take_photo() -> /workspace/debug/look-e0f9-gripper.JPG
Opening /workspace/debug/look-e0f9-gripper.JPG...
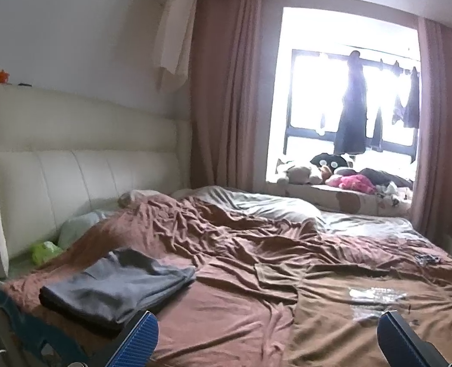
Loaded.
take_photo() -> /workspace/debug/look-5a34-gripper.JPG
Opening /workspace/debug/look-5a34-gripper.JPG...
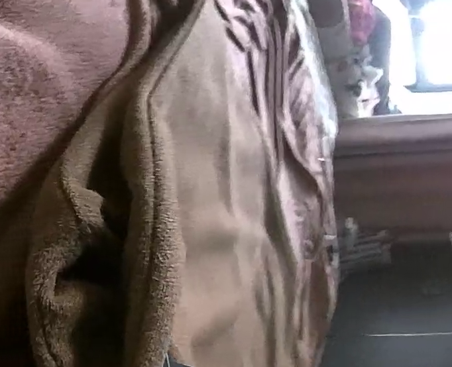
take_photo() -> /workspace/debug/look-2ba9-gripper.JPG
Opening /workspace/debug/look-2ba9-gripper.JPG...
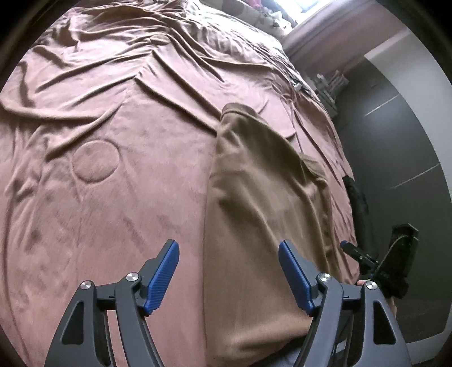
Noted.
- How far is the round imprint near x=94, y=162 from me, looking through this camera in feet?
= 0.4
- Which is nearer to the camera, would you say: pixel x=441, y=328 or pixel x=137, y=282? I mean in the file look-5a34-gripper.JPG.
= pixel x=137, y=282
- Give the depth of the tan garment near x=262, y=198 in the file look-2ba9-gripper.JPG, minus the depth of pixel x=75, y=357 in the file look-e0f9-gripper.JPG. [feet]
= -0.6
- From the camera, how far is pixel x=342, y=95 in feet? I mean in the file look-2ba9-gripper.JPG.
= 4.1
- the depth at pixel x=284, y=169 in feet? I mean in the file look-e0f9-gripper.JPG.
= 6.6
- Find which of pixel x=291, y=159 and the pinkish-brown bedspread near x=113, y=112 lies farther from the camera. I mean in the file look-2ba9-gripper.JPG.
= pixel x=291, y=159
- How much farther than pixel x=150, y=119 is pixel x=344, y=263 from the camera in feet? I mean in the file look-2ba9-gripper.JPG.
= 0.5
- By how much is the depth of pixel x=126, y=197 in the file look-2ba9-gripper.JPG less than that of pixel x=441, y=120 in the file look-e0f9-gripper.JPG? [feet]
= 4.6
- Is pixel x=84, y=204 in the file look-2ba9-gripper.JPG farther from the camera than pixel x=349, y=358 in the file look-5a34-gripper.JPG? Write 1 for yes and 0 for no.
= 0
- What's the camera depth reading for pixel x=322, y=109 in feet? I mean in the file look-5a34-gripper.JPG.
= 4.3
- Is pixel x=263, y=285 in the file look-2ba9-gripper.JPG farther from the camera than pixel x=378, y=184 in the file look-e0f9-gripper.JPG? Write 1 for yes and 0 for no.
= 0
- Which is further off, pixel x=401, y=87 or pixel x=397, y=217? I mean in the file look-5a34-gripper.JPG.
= pixel x=401, y=87
